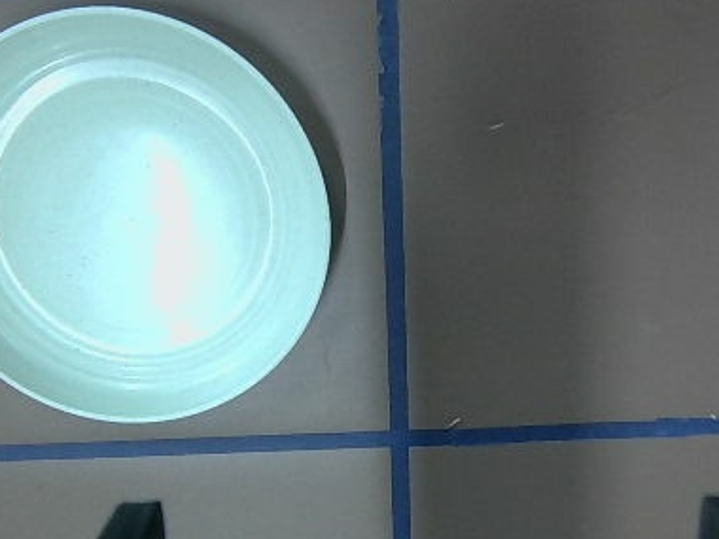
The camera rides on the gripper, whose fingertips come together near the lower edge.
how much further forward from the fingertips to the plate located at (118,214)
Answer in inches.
roughly 11.1 inches

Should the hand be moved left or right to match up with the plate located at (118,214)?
left

